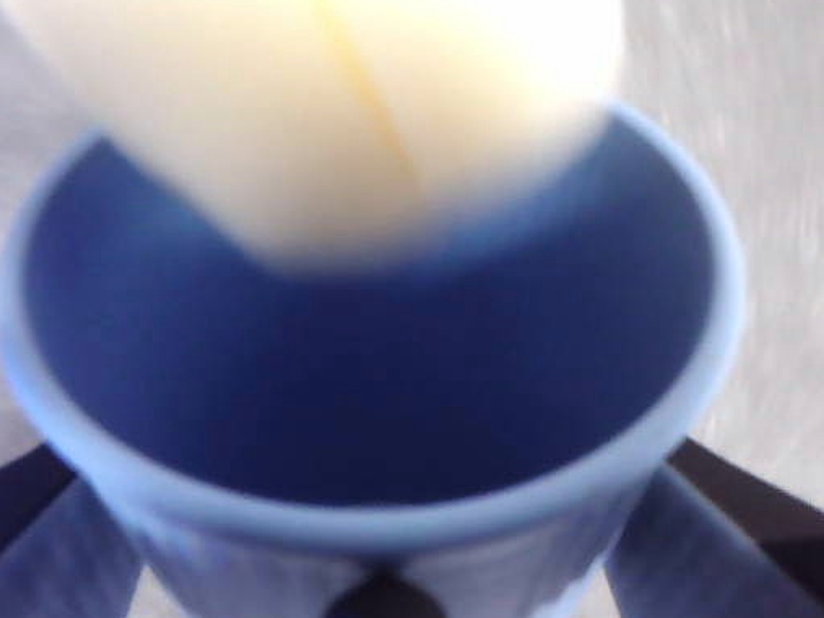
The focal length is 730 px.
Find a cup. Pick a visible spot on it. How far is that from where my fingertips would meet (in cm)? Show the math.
Where the fingertips would meet: at (373, 389), depth ~ 13.4 cm
Cup: at (410, 452), depth ~ 14.1 cm
Ahead = object depth - fingertip depth = 14.1 - 13.4 = 0.7 cm
Right of the fingertips ~ 0.7 cm
Down from the fingertips ~ 1.4 cm
Total distance = sqrt(ahead**2 + right**2 + down**2) = sqrt(0.7**2 + 0.7**2 + 1.4**2) = 1.7 cm
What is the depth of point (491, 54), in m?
0.13
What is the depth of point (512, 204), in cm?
11.3
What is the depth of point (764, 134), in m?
0.30
